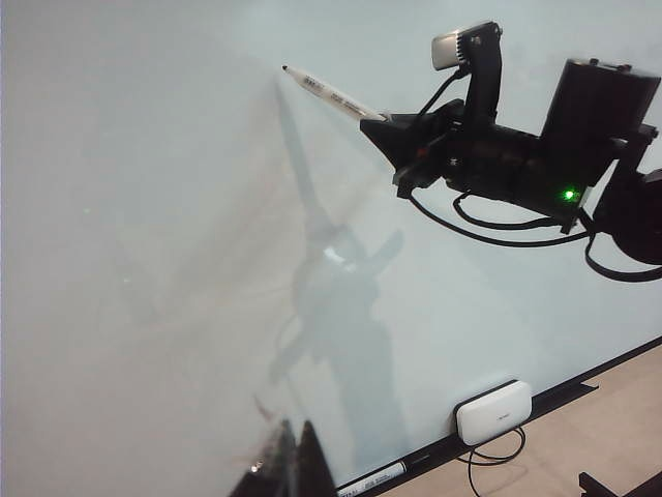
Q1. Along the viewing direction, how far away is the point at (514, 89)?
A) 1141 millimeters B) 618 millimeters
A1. B)

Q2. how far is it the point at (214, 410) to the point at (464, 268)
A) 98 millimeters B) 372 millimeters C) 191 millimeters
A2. B)

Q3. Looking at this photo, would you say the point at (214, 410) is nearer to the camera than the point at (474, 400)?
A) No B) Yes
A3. B)

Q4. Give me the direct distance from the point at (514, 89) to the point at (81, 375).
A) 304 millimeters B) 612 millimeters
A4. B)

